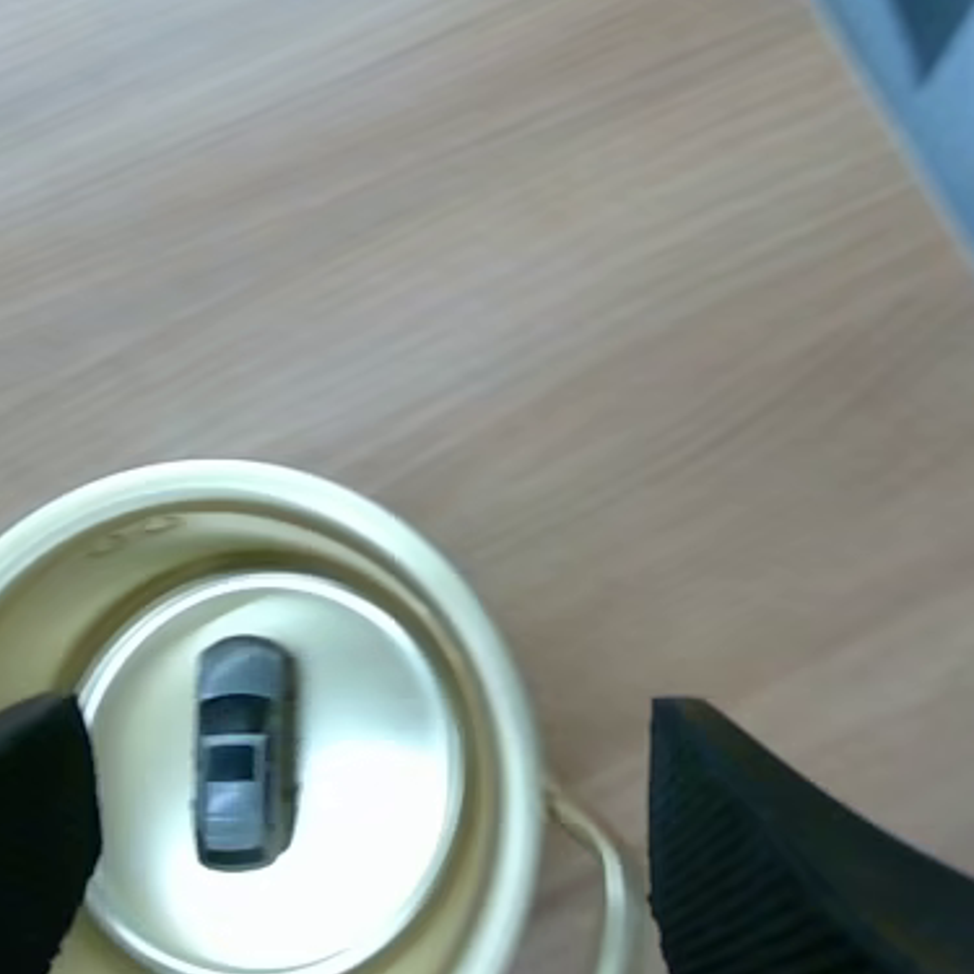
Input: If you stood behind the camera looking the way it points, which hand would be on the side of the car: right or left?
Output: left
Input: If the car were nudged toward the picture's centre line, which way would it travel, left or right?
Output: right
